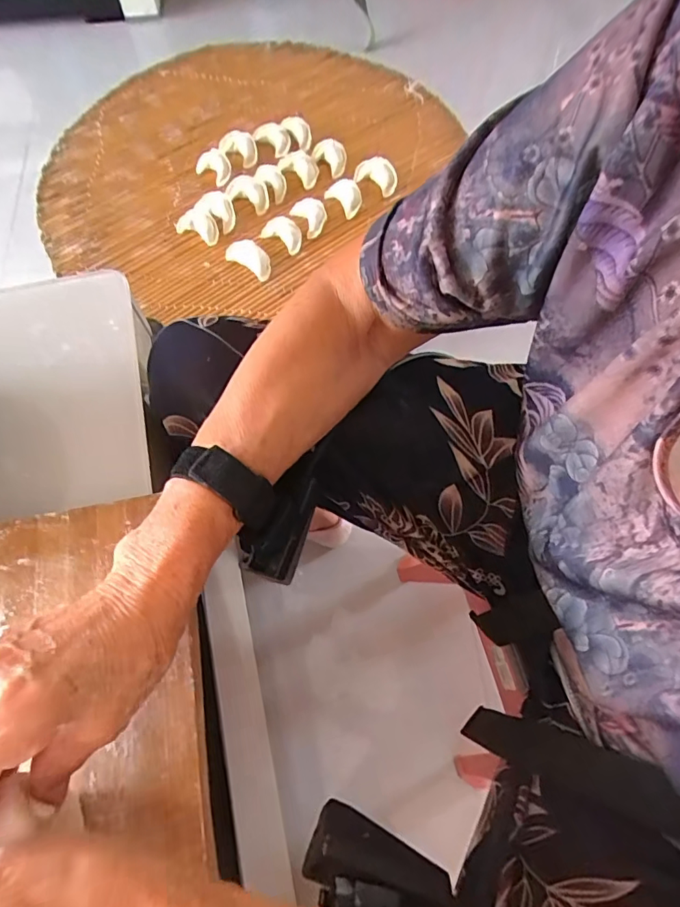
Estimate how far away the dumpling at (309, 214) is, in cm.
67.9
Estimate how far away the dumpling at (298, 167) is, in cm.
71.1
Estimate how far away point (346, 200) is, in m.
0.679
